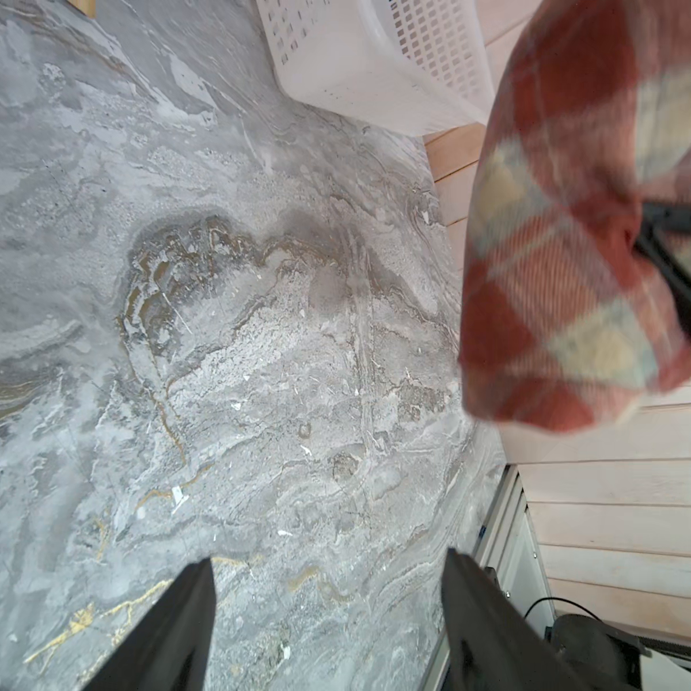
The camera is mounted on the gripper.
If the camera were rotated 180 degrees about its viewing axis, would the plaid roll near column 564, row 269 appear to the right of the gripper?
no
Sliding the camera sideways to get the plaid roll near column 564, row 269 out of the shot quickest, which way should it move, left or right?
left
